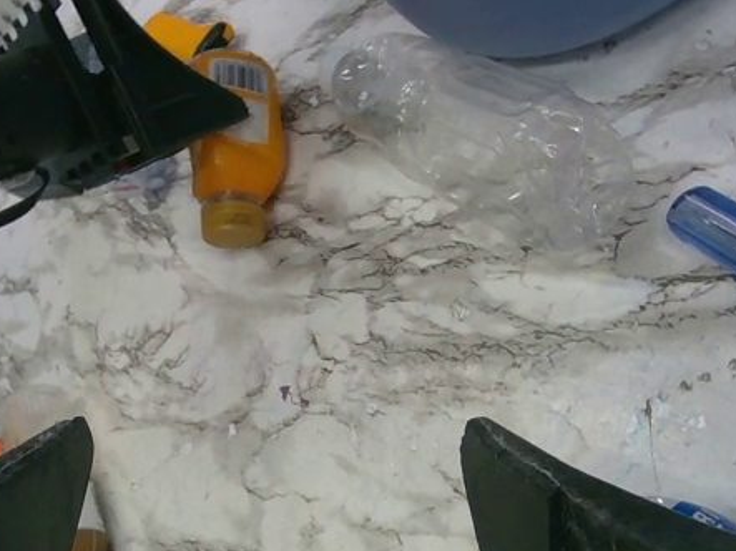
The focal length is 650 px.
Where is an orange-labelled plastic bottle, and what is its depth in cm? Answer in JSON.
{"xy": [240, 161], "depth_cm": 39.5}
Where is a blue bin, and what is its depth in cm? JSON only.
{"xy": [505, 2], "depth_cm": 26.8}
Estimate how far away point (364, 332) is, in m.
0.36
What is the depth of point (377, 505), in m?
0.33
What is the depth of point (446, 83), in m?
0.37
